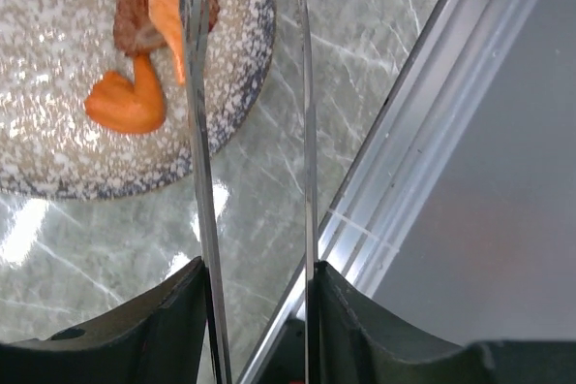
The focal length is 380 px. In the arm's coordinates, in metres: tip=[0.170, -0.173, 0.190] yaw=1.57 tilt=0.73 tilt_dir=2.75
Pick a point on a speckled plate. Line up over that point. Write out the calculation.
Speckled plate: pixel (43, 47)
Going straight down, the gripper lands at: (202, 197)
Error right in the image ≈ -0.104 m
Error up in the image ≈ 0.108 m
Image right, in the arm's axes = (cos(yaw), sin(yaw)) = (cos(1.57), sin(1.57)) = (0.001, 1.000)
Image up, in the arm's axes = (-sin(yaw), cos(yaw)) = (-1.000, 0.001)
Move = error right × image right + error up × image up = -0.104 × (0.001, 1.000) + 0.108 × (-1.000, 0.001) = (-0.108, -0.104) m
Goal = tip + move = (0.170, -0.173) + (-0.108, -0.104) = (0.062, -0.277) m
Length of the move = √((-0.108)² + (-0.104)²) = 0.150 m
Lined up to begin with (within 0.02 m)? 0.150 ≥ 0.02, so no
